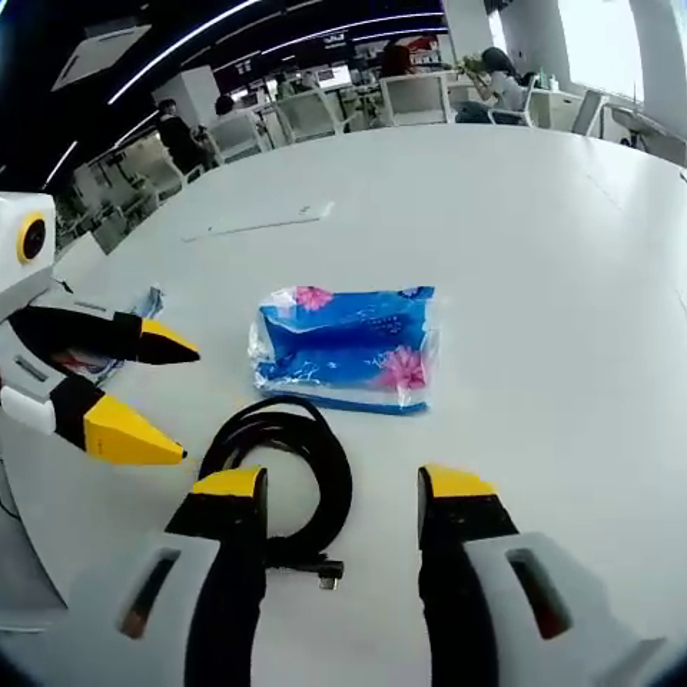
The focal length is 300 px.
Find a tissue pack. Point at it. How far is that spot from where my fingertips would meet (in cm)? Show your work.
Where the fingertips would meet: at (359, 458), depth ≈ 12.8 cm
Tissue pack: at (351, 347), depth ≈ 21.4 cm
Forward = object depth - fingertip depth = 21.4 - 12.8 = 8.6 cm
Right of the fingertips ≈ 0.0 cm
Down from the fingertips ≈ -4.7 cm
Straight-line distance = √(forward² + right² + down²) = √(8.6² + 0.0² + (-4.7)²) = 9.8 cm
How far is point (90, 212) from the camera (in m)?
3.677
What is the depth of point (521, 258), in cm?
25.0
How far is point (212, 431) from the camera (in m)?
0.215
